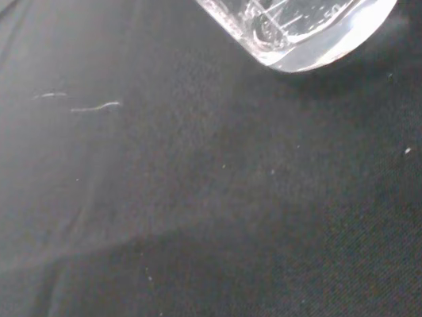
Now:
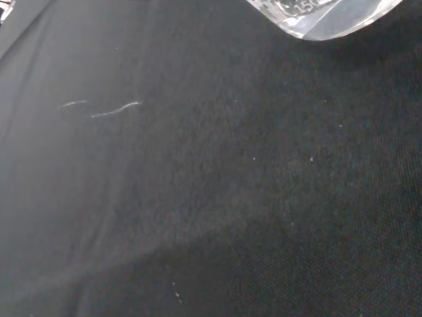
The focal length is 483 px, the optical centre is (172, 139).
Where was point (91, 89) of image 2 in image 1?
[71, 83]
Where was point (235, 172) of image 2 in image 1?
[206, 177]
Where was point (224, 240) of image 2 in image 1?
[194, 234]
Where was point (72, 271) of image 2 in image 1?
[48, 253]
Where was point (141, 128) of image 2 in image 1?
[121, 127]
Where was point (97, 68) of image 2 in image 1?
[78, 64]
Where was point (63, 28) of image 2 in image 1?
[42, 18]
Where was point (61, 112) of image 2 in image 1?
[39, 102]
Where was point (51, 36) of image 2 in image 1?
[29, 24]
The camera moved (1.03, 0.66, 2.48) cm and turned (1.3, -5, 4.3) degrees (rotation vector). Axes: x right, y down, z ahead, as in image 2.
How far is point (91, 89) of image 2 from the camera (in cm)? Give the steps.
In image 1: (71, 83)
Lens distortion: small
Corrected for the turn = (71, 83) rotated by (-1.3, 5, -4.3) degrees = (111, 101)
Disparity in x = 111 - 91 = 20 px
Pixels from centre = 111 - 172 = -61 px
Depth = (focal length × move right - pixels from centre × move ahead) / disparity = (483 × 1.03 - (-61) × 2.48) / 20 = (497.49 - (-151.28)) / 20 = 648.77 / 20 = 32.4 cm
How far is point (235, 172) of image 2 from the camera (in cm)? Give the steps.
In image 1: (206, 177)
Lens distortion: small
Corrected for the turn = (206, 177) rotated by (-1.3, 5, -4.3) degrees = (252, 184)
Disparity in x = 252 - 235 = 17 px
Pixels from centre = 252 - 172 = 80 px
Depth = (focal length × move right - pixels from centre × move ahead) / disparity = (483 × 1.03 - 80 × 2.48) / 17 = (497.49 - 198.4) / 17 = 299.09 / 17 = 17.6 cm
